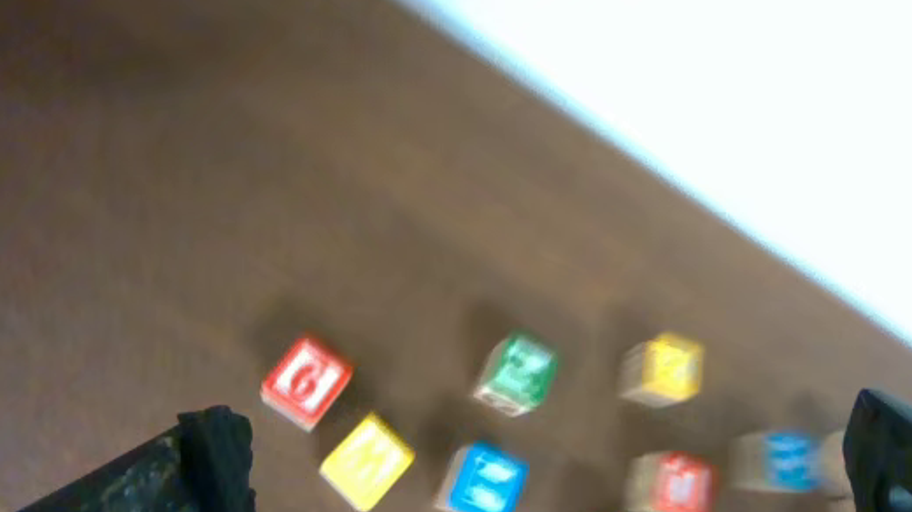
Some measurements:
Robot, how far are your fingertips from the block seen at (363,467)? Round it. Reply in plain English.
Straight-line range from the fingertips to the block seen at (363,467): 20 centimetres.
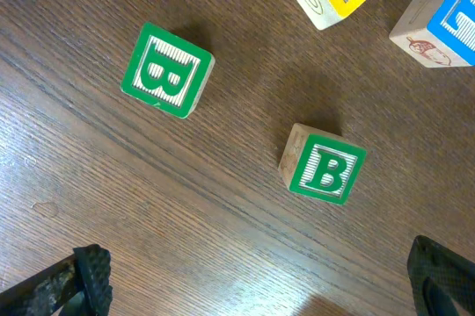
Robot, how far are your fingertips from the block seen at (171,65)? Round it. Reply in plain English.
Straight-line range from the fingertips to the block seen at (171,65): 8 centimetres.
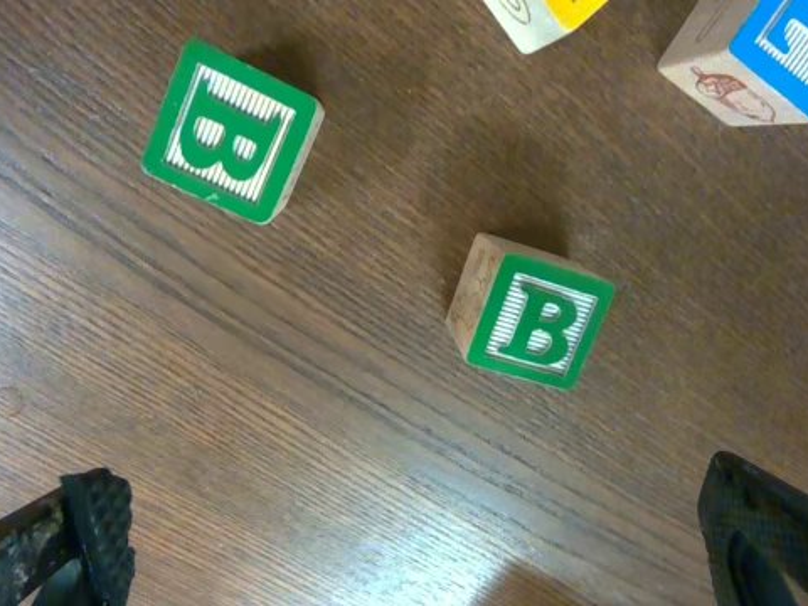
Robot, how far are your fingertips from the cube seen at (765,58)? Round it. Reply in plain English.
Straight-line range from the fingertips to the cube seen at (765,58): 12 centimetres.
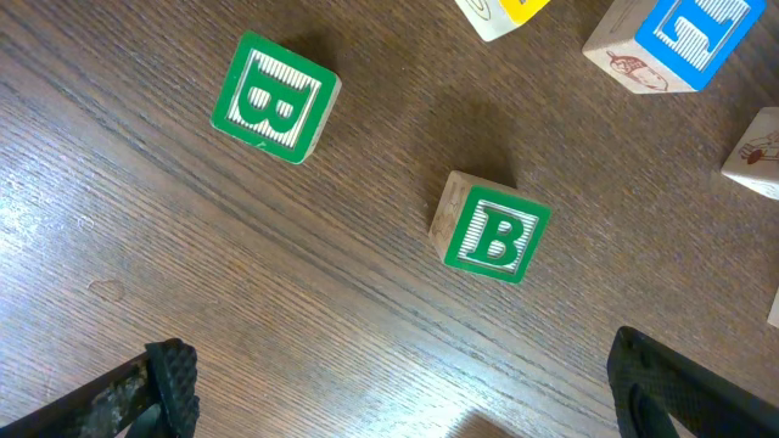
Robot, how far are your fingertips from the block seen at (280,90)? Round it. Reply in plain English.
Straight-line range from the fingertips to the block seen at (280,90): 8 centimetres.
